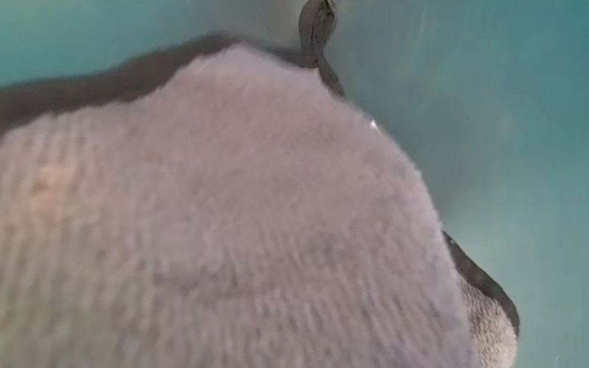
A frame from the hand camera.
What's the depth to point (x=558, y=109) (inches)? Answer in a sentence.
It's about 12.3 inches away.
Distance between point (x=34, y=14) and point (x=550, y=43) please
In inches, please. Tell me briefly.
Close to 13.0 inches.
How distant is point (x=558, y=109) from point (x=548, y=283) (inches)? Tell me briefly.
Straight line: 4.2 inches.
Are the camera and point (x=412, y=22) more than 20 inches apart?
no
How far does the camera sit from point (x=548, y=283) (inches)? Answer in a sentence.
I'd estimate 12.6 inches.
